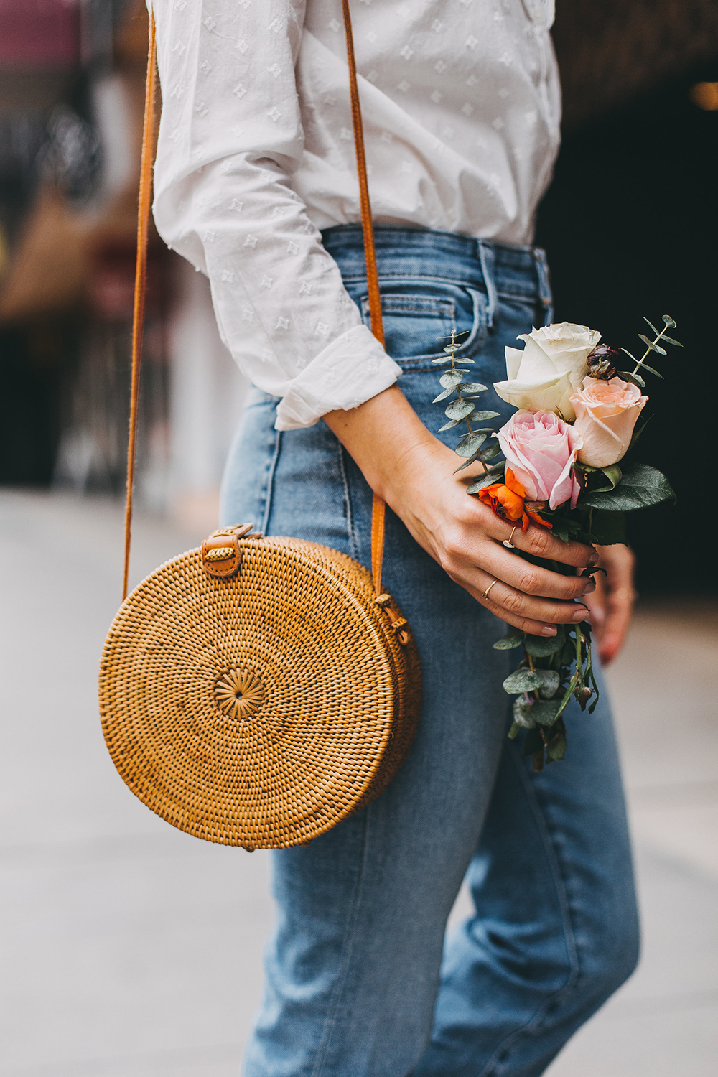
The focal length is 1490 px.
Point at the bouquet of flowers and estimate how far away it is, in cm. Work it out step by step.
Location: (558, 486)
Edge pixels: (541, 767), (564, 324)
Apparent size = sqrt((564 - 541)^2 + (767 - 324)^2) = 444 px
True size: about 26.0 cm
Distance from the camera = focal length * true size / apparent size = 1490 * 26.0 / 444 = 87.3 cm
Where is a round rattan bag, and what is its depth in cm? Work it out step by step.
Location: (258, 689)
Edge pixels: (103, 719), (416, 660)
Apparent size = sqrt((416 - 103)^2 + (719 - 660)^2) = 319 px
True size: about 20.7 cm
Distance from the camera = focal length * true size / apparent size = 1490 * 20.7 / 319 = 96.7 cm
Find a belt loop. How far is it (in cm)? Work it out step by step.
Location: (487, 277)
Edge pixels: (485, 239), (490, 327)
Apparent size = sqrt((490 - 485)^2 + (327 - 239)^2) = 88 px
True size: about 6.1 cm
Distance from the camera = focal length * true size / apparent size = 1490 * 6.1 / 88 = 103.3 cm
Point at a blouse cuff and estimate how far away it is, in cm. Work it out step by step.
Location: (337, 379)
Edge pixels: (275, 423), (383, 349)
Apparent size = sqrt((383 - 275)^2 + (423 - 349)^2) = 131 px
True size: about 8.3 cm
Distance from the camera = focal length * true size / apparent size = 1490 * 8.3 / 131 = 94.4 cm
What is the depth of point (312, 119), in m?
0.99
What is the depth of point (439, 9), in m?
0.97
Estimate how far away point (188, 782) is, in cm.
98.4
